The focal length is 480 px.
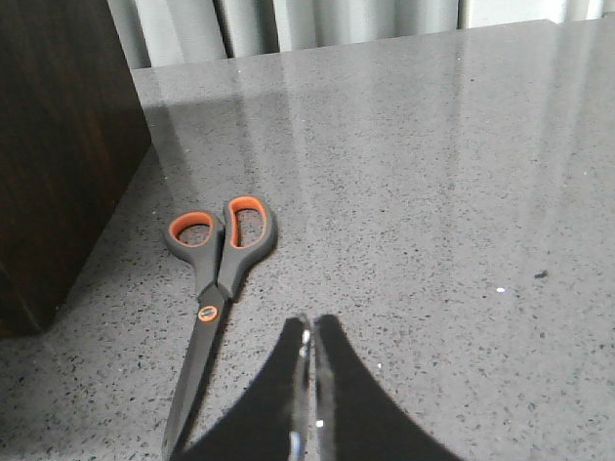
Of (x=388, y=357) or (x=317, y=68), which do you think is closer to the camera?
(x=388, y=357)

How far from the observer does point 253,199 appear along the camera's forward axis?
0.356m

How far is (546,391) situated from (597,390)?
0.073 ft

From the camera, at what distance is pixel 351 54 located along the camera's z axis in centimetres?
64.3

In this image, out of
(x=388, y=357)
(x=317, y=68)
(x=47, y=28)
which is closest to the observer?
(x=388, y=357)

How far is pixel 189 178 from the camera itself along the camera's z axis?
41.4cm

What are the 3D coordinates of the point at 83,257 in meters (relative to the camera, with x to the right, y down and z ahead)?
(-0.152, 0.018, 0.328)

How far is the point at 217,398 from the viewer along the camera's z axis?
0.234 meters

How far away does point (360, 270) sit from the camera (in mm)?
297

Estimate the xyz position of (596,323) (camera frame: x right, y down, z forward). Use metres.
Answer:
(0.147, 0.047, 0.245)

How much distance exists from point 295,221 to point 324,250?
4.2 centimetres

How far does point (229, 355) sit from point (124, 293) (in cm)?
9.2

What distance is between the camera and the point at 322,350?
9.4 centimetres

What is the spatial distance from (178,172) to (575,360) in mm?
331

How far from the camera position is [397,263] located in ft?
0.976

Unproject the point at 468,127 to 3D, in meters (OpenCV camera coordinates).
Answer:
(0.146, -0.094, 0.433)

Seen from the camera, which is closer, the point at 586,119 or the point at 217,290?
the point at 217,290

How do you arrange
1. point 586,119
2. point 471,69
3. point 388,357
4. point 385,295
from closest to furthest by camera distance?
point 388,357 → point 385,295 → point 586,119 → point 471,69

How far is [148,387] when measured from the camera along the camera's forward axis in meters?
0.244

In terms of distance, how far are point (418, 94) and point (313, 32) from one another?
25.5cm

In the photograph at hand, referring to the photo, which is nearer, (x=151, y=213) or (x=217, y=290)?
(x=217, y=290)

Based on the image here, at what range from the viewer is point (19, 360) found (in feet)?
0.879

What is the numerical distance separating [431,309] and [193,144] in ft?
0.996
